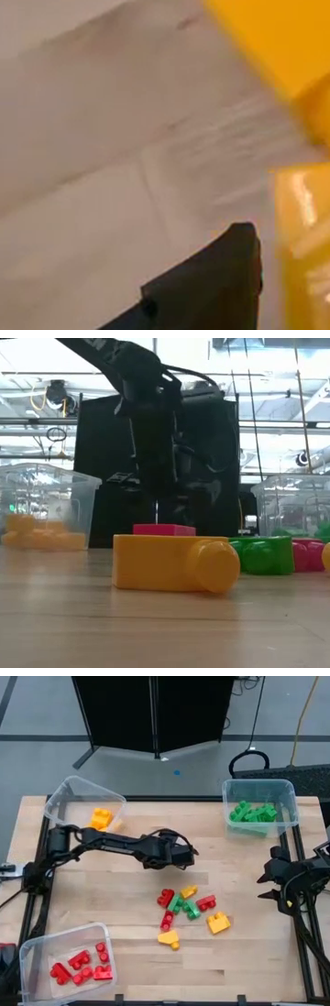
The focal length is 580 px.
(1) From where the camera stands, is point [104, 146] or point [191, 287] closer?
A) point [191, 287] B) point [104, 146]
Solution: A
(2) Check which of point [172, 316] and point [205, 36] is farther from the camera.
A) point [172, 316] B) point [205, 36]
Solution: B
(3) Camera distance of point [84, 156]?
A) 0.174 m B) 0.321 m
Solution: A
